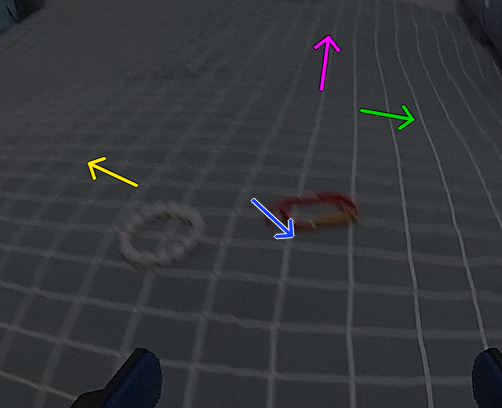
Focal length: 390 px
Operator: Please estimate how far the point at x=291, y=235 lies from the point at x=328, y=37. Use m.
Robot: 0.649m.
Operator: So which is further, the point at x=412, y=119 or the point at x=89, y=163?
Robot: The point at x=412, y=119.
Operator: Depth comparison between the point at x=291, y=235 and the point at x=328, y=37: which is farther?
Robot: The point at x=328, y=37.
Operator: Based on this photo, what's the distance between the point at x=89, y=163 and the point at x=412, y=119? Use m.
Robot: 0.431m.
